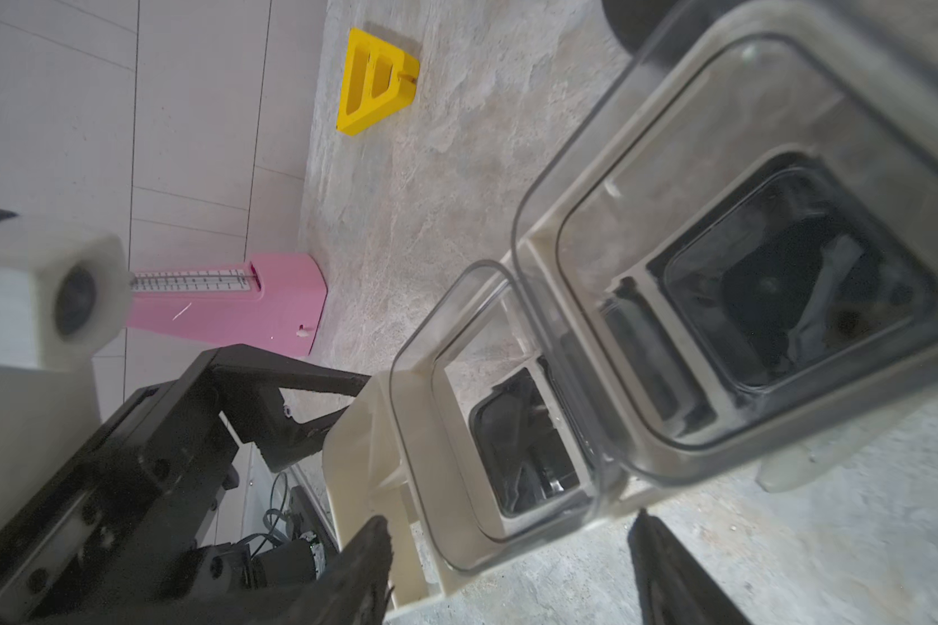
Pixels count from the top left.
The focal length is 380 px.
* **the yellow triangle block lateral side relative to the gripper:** left
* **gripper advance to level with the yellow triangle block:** 373 millimeters
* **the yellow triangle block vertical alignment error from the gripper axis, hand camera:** up 126 millimeters
